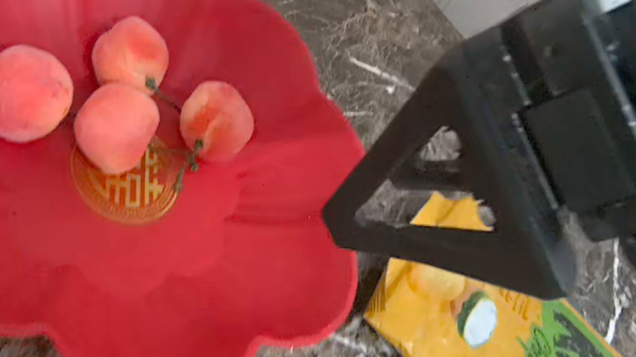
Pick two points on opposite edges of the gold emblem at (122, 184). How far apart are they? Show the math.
Real size ≈ 5.4 cm
Edge pixels: (77, 190), (175, 179)
Apparent size = √((175 − 77)² + (190 − 179)²) = 99 px
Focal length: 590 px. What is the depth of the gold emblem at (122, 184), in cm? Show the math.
Distance = focal length × real size ÷ apparent size = 590 × 5.4 ÷ 99 = 32.2 cm
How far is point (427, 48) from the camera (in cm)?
55.7
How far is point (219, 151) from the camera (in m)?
0.339
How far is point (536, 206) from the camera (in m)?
0.152
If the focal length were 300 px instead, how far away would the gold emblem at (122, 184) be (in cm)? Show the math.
Distance = focal length × real size ÷ apparent size = 300 × 5.4 ÷ 99 = 16.4 cm
